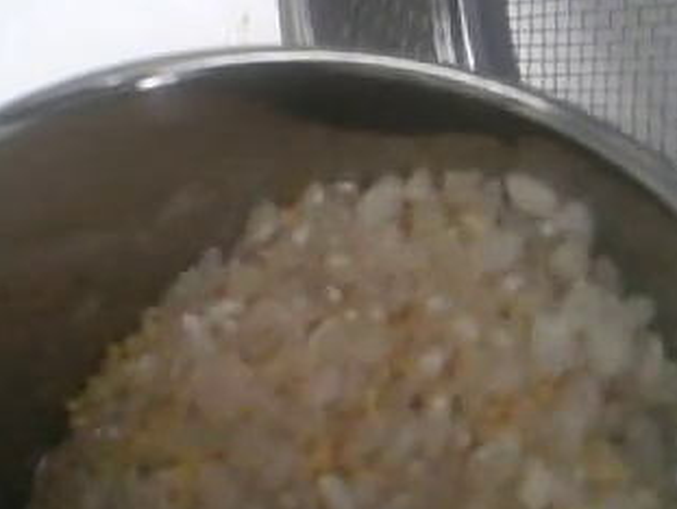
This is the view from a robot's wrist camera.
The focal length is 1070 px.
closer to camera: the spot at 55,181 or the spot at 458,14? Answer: spot at 55,181
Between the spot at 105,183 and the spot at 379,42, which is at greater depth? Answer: spot at 379,42
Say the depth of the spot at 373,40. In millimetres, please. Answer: 173
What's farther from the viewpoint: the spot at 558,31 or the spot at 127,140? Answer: spot at 558,31
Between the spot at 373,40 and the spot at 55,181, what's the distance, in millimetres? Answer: 82
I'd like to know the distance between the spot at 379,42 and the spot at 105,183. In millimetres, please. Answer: 79
